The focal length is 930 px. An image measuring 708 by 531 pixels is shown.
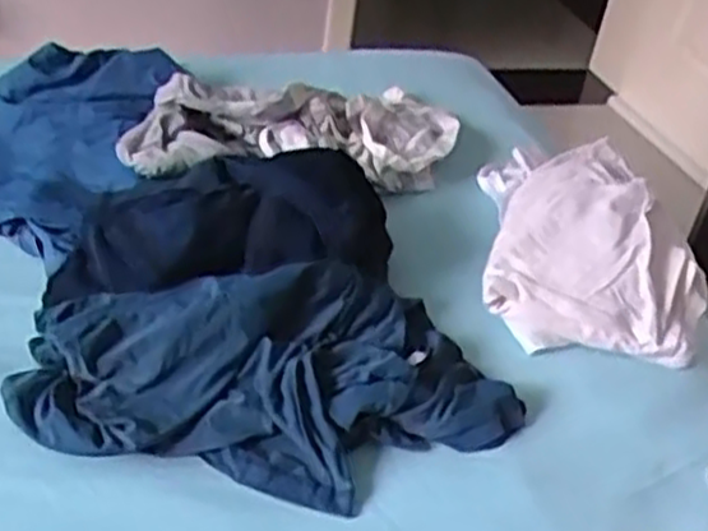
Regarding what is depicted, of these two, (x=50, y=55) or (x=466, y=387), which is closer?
(x=466, y=387)

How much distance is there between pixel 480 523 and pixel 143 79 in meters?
0.54

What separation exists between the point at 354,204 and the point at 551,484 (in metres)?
0.26

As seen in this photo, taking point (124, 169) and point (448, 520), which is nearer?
point (448, 520)

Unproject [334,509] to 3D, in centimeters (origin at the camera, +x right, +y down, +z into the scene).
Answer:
(-1.2, 15.6, 59.4)

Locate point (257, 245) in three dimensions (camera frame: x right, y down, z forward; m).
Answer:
(-0.073, -0.015, 0.699)

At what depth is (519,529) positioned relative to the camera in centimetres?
60.0

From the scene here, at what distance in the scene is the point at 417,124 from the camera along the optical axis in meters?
0.98

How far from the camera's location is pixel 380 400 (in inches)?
24.37

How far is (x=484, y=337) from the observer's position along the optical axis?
0.74 m

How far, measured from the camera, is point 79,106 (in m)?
0.89

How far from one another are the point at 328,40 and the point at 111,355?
1.71m

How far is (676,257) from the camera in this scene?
761 mm

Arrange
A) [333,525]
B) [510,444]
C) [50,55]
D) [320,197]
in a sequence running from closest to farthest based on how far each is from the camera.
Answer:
[333,525] → [510,444] → [320,197] → [50,55]

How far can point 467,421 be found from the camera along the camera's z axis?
25.07 inches

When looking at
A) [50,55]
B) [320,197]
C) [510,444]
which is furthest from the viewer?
[50,55]

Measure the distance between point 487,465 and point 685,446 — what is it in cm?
14.9

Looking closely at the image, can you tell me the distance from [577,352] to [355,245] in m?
0.19

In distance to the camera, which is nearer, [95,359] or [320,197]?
[95,359]

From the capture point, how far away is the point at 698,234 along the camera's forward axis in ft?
4.74

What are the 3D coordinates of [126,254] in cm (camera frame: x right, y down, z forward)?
(-16.4, -0.8, 67.0)

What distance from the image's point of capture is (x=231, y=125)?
0.88m

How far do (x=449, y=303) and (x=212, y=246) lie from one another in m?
0.21
